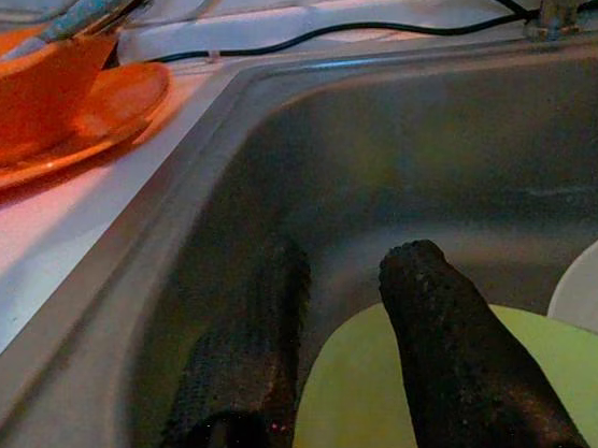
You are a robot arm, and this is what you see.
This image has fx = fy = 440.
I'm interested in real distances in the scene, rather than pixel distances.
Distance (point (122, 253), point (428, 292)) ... 5.4 inches
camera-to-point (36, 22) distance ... 16.8 inches
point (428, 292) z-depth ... 3.0 inches
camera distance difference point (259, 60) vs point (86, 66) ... 6.2 inches
